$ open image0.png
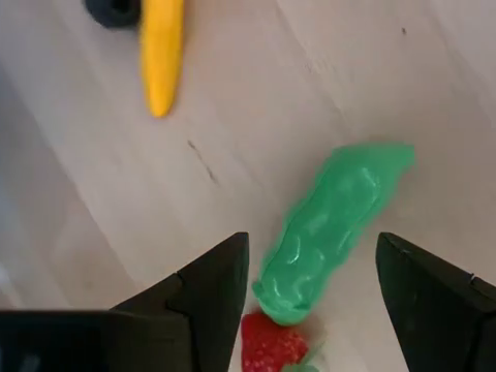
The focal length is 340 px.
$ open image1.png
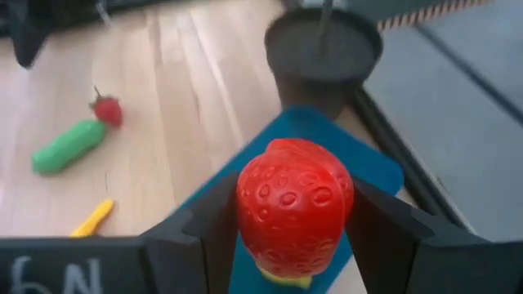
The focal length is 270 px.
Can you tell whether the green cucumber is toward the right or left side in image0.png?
right
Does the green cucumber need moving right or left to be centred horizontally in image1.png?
right
